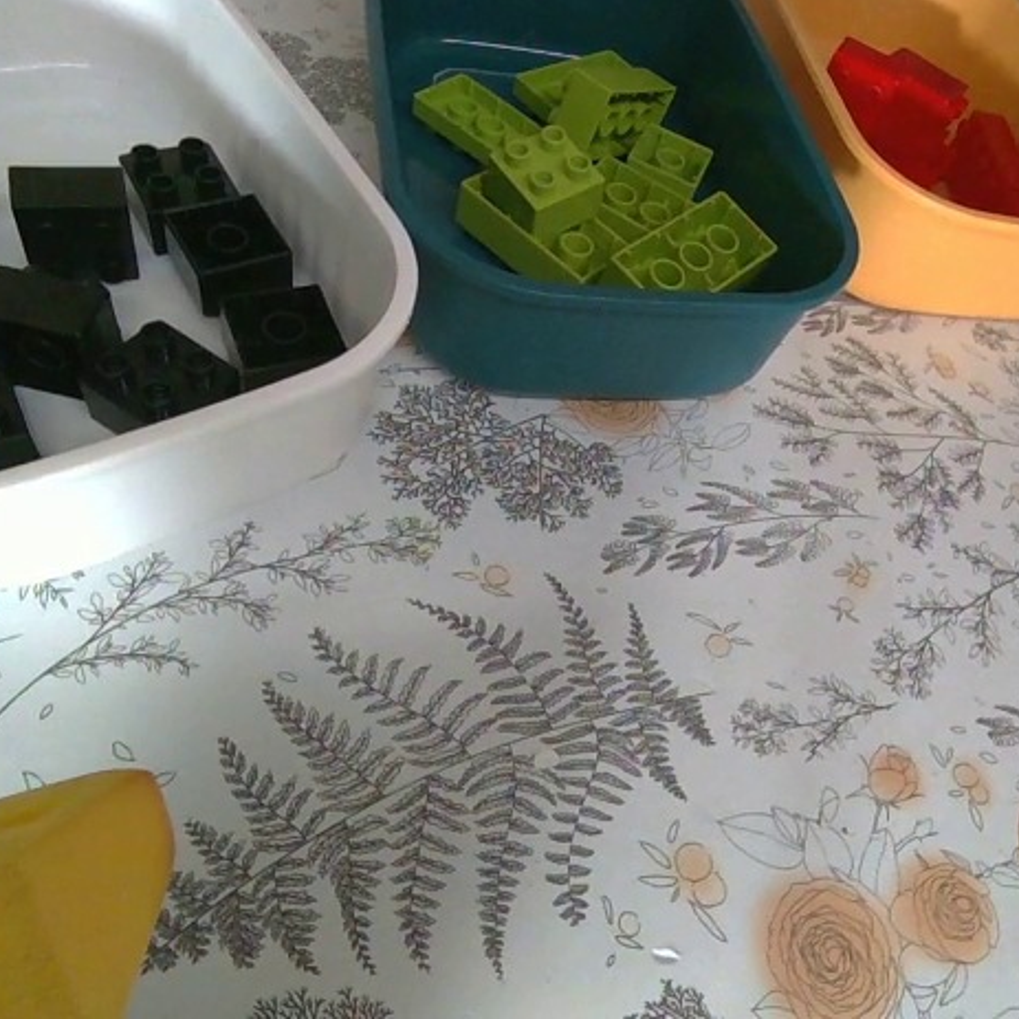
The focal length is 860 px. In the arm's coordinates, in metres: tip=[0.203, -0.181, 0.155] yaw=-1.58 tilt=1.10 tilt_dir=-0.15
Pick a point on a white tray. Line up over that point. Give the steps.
White tray: at (1, 62)
Where the gripper would land: (436, 973)
Gap right in the image ≈ -0.196 m
Gap up in the image ≈ 0.294 m
Image right, in the arm's axes = (cos(yaw), sin(yaw)) = (cos(-1.58), sin(-1.58)) = (-0.009, -1.000)
Image up, in the arm's axes = (-sin(yaw), cos(yaw)) = (1.000, -0.009)
Move = gap right * image right + gap up * image up = -0.196 * (-0.009, -1.000) + 0.294 * (1.000, -0.009) = (0.296, 0.193) m
Target = tip + move = (0.203, -0.181) + (0.296, 0.193) = (0.499, 0.012) m
Length of the move = sqrt(0.296^2 + 0.193^2) = 0.353 m
Lined up before the move (within 0.02 m)? 0.353 >= 0.02, so no
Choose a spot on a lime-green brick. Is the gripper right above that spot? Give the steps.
Lime-green brick: at (454, 106)
Where the gripper would land: (436, 973)
Gap right in the image ≈ -0.026 m, ignoring height (the point only appears right of the landing spot because of the viewpoint)
Gap up in the image ≈ 0.323 m
Image right, in the arm's axes = (cos(yaw), sin(yaw)) = (cos(-1.58), sin(-1.58)) = (-0.009, -1.000)
Image up, in the arm's axes = (-sin(yaw), cos(yaw)) = (1.000, -0.009)
Move = gap right * image right + gap up * image up = -0.026 * (-0.009, -1.000) + 0.323 * (1.000, -0.009) = (0.323, 0.023) m
Target = tip + move = (0.203, -0.181) + (0.323, 0.023) = (0.526, -0.158) m
Length of the move = sqrt(0.323^2 + 0.023^2) = 0.324 m
Lined up (within 0.02 m)? 0.324 >= 0.02, so no
